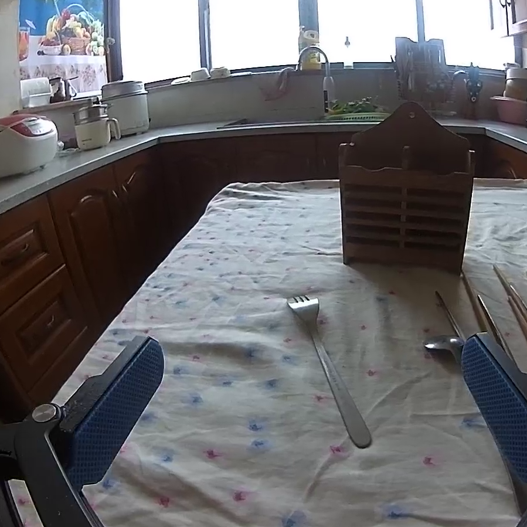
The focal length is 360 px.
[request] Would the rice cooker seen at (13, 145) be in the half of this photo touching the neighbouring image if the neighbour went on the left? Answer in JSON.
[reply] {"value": "yes"}
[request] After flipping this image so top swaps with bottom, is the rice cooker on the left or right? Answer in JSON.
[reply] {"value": "left"}
